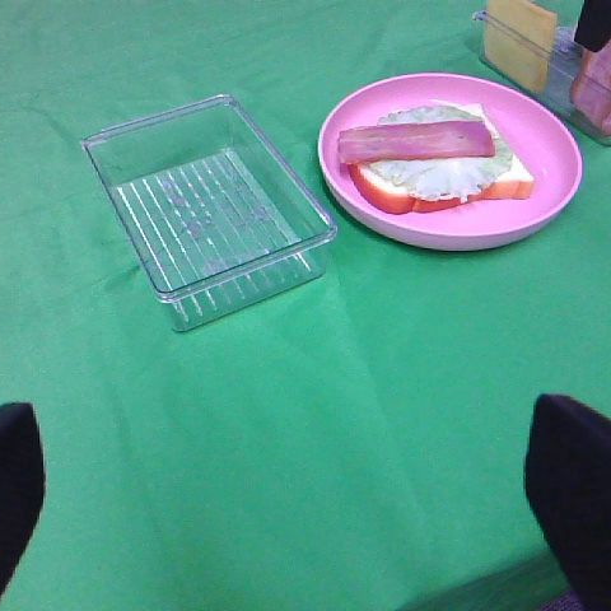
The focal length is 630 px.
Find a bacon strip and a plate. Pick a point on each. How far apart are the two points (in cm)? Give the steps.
Bacon strip: at (444, 139), depth ≈ 51.8 cm
Plate: at (476, 225), depth ≈ 49.3 cm
Gap across the image ≈ 7.6 cm
Depth gap = 51.8 - 49.3 = 2.5 cm
Straight-line distance = √(gap across the image² + depth gap²) = √(7.6² + 2.5²) = 8.0 cm
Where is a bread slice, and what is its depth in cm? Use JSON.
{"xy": [391, 197], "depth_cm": 49.7}
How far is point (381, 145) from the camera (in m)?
0.52
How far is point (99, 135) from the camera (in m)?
0.51
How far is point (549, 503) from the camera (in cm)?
11.3
